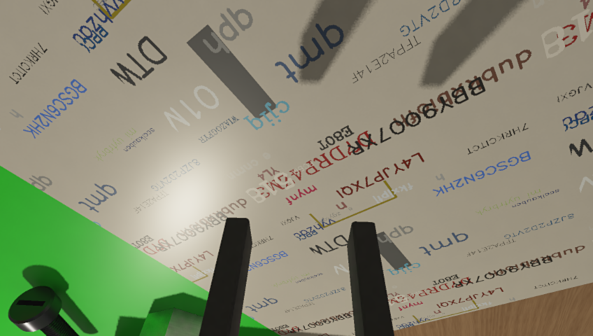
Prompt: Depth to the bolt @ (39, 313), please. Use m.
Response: 0.186

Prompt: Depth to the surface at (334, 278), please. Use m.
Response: 0.182

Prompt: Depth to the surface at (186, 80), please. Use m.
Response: 0.108

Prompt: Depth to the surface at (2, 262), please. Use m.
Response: 0.184

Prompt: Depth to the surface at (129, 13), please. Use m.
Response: 0.095

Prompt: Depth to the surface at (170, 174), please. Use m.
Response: 0.136

